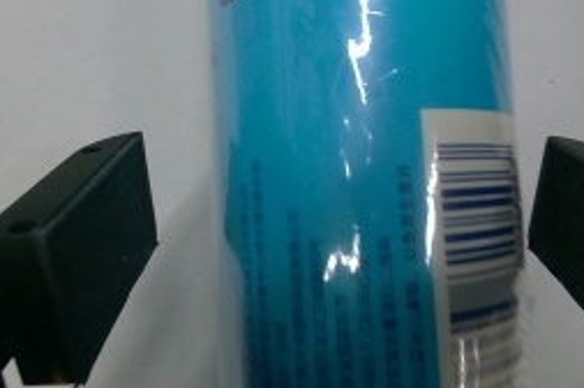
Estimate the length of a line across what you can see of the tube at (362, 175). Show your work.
Physical span: about 5.1 cm
Opposite edges: (219, 178), (517, 172)
Span in pixels = sqrt((517 - 219)^2 + (178 - 172)^2) = 298 px
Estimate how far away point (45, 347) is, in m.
0.071
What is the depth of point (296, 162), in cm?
7.8
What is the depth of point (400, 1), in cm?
7.8
